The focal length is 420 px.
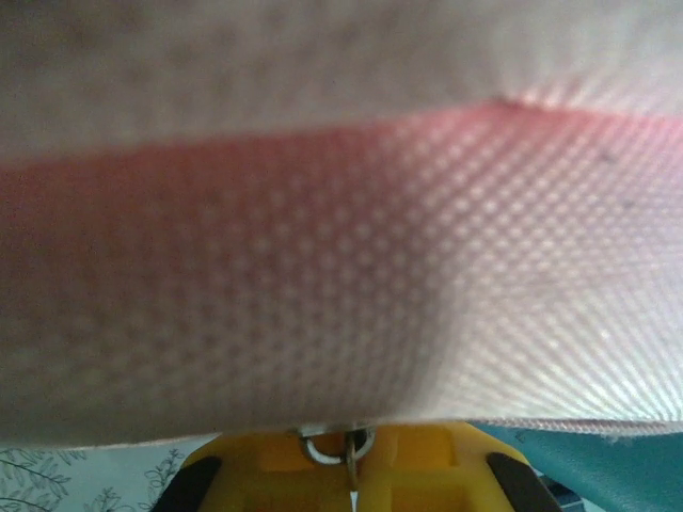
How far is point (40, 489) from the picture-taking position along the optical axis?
0.149 meters

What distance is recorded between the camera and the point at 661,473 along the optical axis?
0.477ft

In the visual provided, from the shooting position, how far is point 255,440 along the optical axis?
0.068m

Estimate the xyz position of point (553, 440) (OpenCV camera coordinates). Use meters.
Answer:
(0.073, 0.064, 0.144)

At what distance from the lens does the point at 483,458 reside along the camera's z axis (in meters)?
0.062

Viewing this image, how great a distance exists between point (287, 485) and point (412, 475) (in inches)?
0.70

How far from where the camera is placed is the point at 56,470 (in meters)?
0.150

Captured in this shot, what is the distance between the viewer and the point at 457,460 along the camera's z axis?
2.47 inches

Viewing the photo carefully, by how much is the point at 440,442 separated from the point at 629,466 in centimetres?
12.1

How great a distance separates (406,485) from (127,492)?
139 millimetres

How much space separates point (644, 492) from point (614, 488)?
0.035 ft

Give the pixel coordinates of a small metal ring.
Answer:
(329, 443)

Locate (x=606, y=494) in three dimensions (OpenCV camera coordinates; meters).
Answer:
(0.091, 0.083, 0.144)

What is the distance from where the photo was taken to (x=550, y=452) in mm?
144

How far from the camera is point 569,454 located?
0.144m
